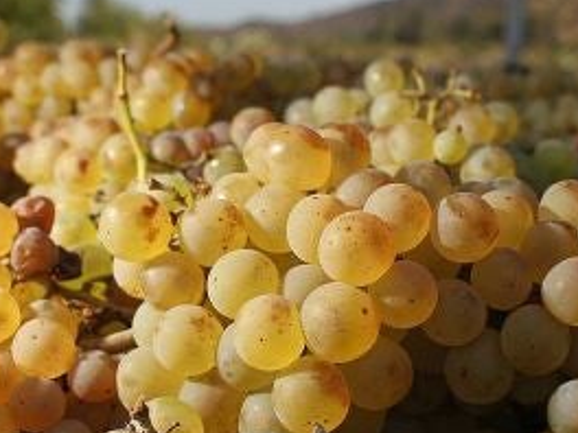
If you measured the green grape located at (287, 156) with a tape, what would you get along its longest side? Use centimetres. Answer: around 1.6 cm
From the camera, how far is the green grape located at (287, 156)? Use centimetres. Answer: 29.1 cm from the camera.
